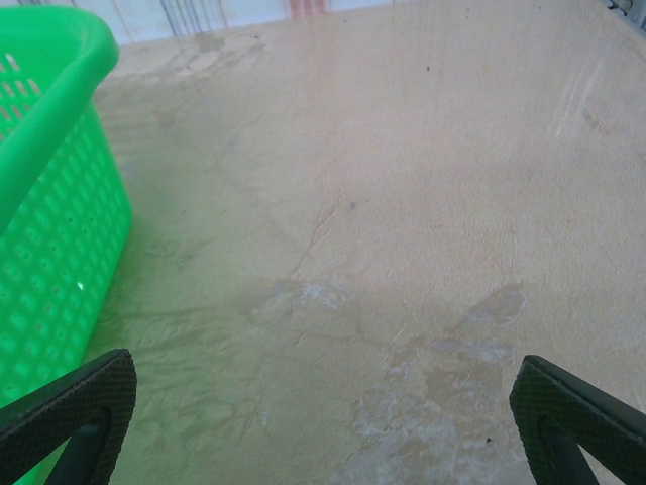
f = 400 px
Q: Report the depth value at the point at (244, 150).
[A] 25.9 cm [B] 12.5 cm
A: [A] 25.9 cm
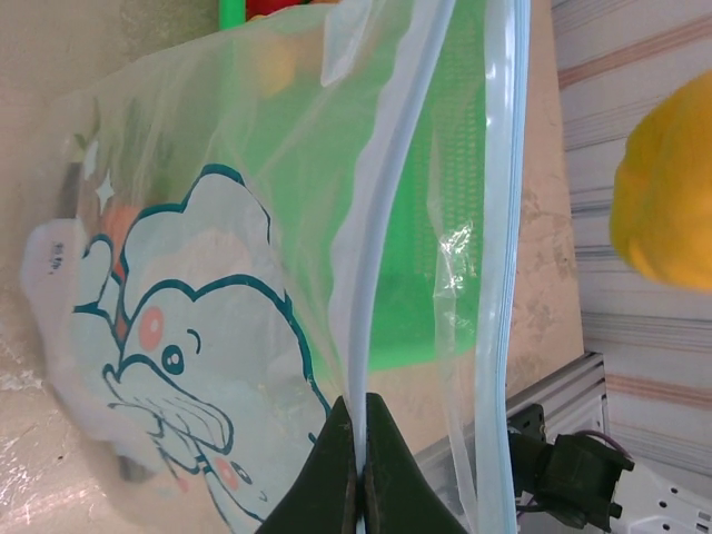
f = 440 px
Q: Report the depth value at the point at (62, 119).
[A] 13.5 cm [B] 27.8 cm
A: [B] 27.8 cm
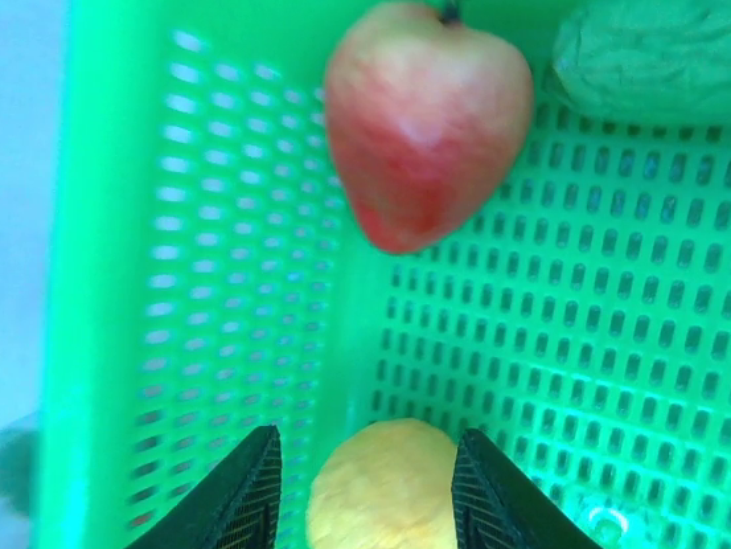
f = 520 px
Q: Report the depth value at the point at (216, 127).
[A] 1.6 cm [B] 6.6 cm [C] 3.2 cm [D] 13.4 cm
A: [D] 13.4 cm
